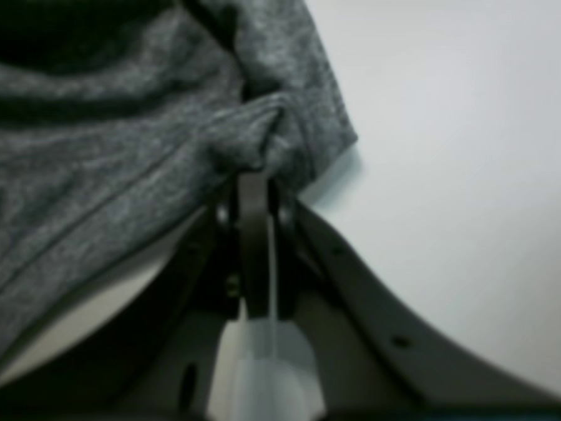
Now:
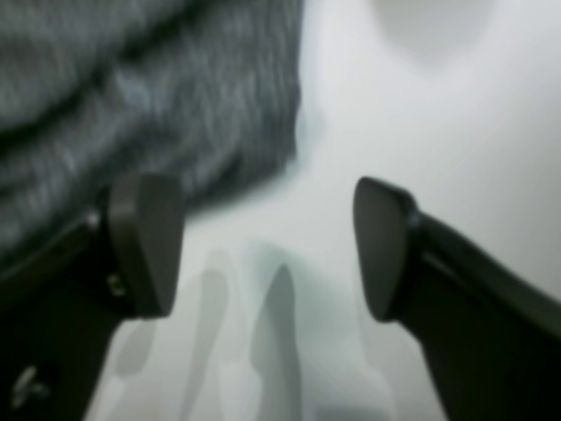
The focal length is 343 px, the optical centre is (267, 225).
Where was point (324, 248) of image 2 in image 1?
out of view
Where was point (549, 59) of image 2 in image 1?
out of view
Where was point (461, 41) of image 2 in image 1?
out of view
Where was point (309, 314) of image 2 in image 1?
out of view
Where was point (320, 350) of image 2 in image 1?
out of view
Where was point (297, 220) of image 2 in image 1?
out of view
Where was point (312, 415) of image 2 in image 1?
out of view
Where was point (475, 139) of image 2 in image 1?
out of view
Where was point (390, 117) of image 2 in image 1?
out of view
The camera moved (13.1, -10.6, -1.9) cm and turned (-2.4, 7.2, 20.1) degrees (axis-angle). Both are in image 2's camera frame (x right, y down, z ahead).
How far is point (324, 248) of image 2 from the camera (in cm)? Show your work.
Match in image 1: out of view, so can't triangulate
Depth by eye: about 16.3 cm
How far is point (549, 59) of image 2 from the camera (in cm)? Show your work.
Match in image 1: out of view, so can't triangulate
Depth by eye: about 18.7 cm
